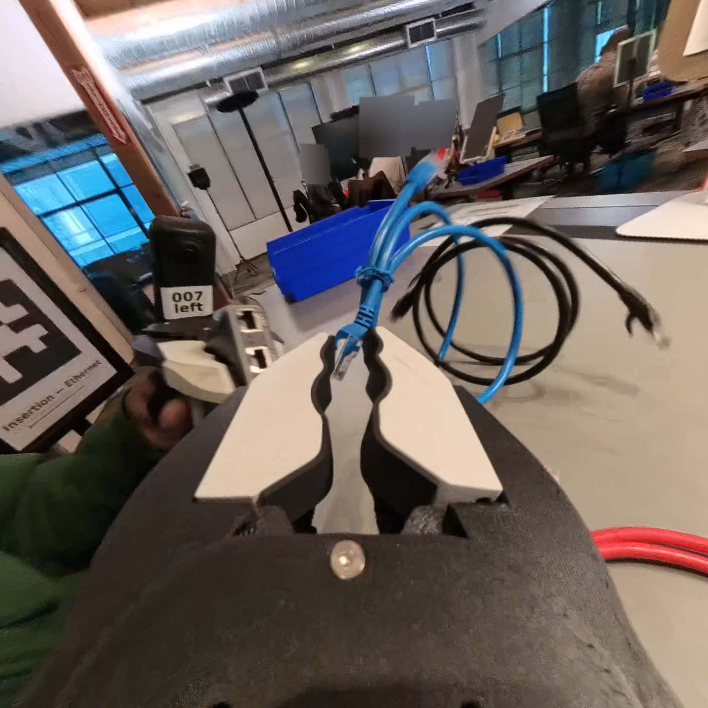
Determine the distance from the framed marker sign at 38,344 to the blue bin at 325,253. Round it.
0.51 m
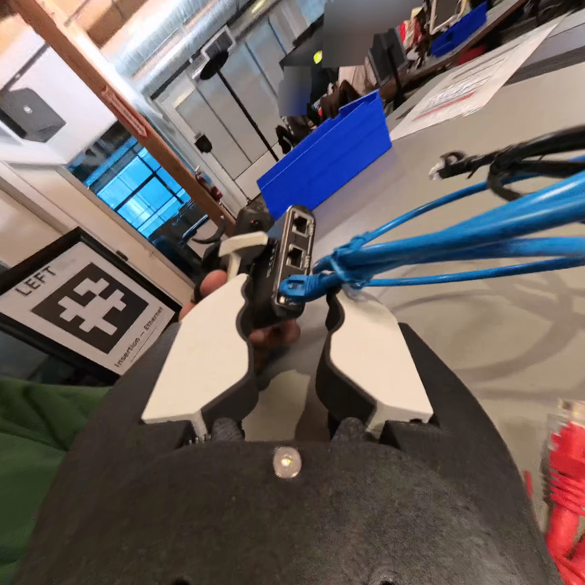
Determine the distance from the switch at 285,269 to the framed sign at 88,303. Round it.
0.58 m
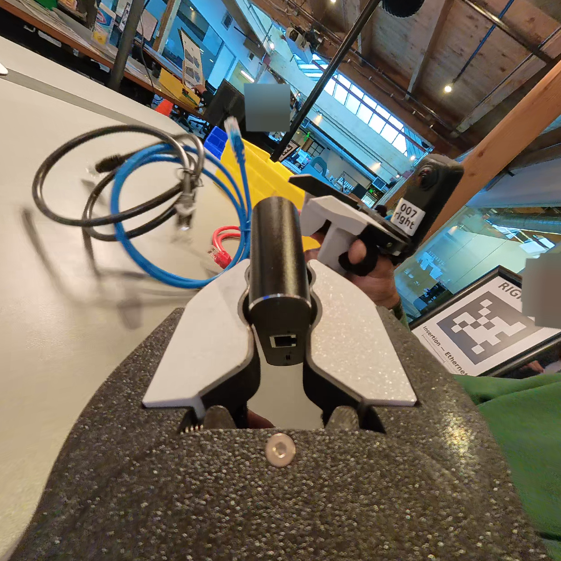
Determine the distance from the framed marker sign at 484,329 to the black switch at 274,230. Round it.
0.71 m
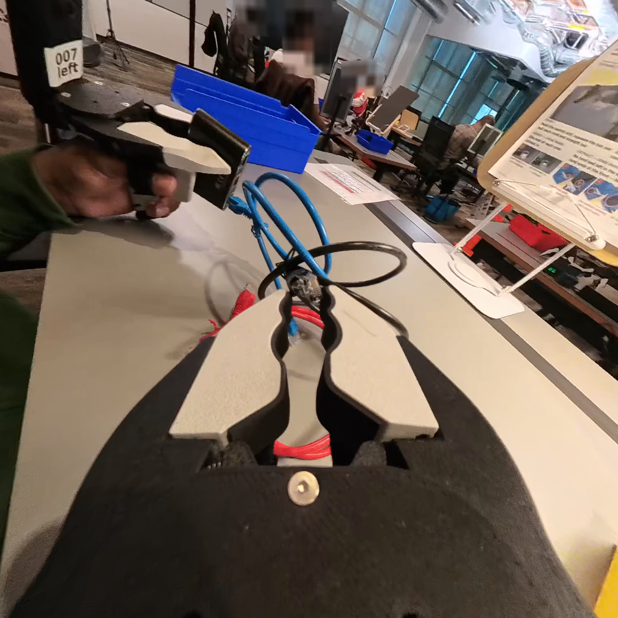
Determine the distance from pixel 145,385 to pixel 368,414. Round it.
0.20 m
